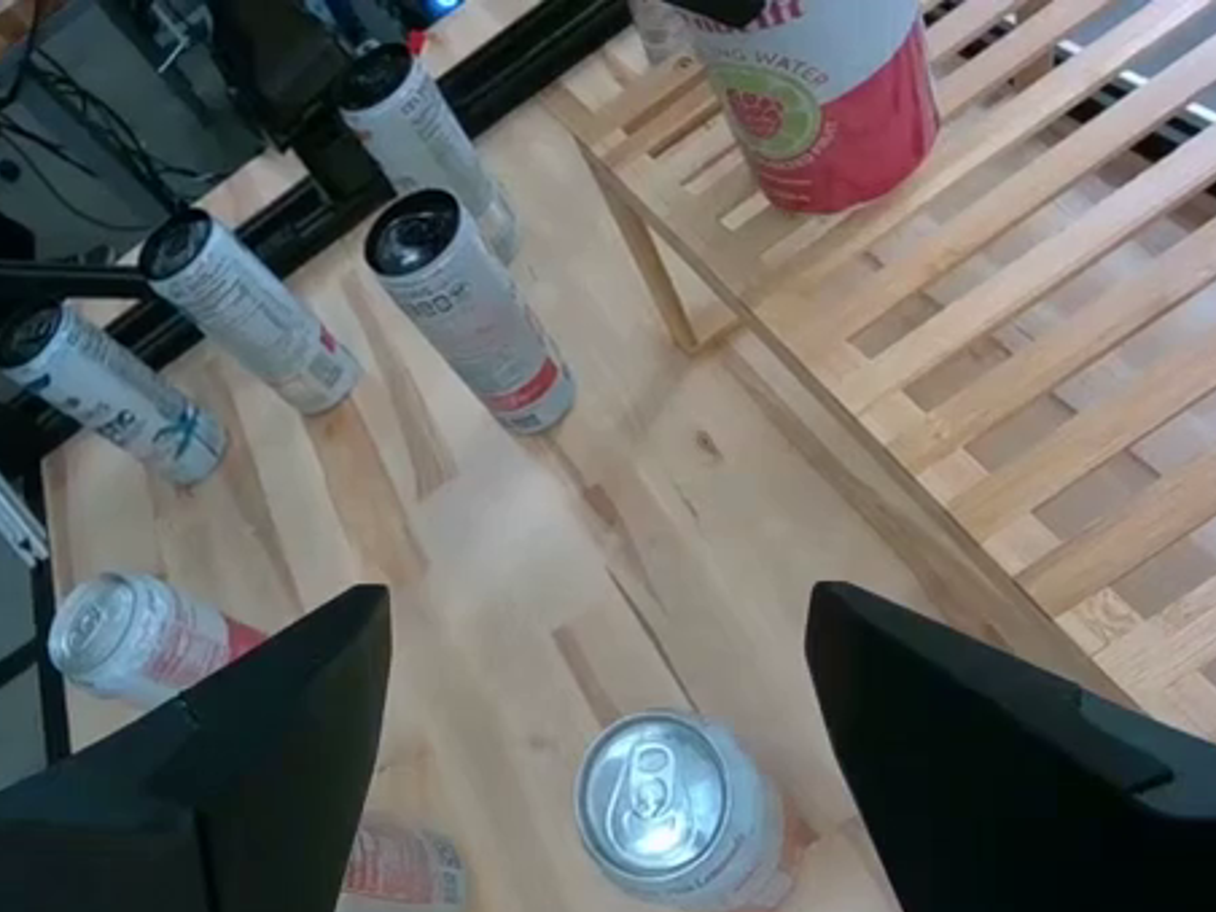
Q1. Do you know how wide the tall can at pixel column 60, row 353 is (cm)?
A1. Roughly 5.4 centimeters

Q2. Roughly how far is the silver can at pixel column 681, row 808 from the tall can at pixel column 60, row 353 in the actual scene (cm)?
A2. Roughly 45.4 centimeters

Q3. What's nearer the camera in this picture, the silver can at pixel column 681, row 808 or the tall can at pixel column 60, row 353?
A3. The silver can

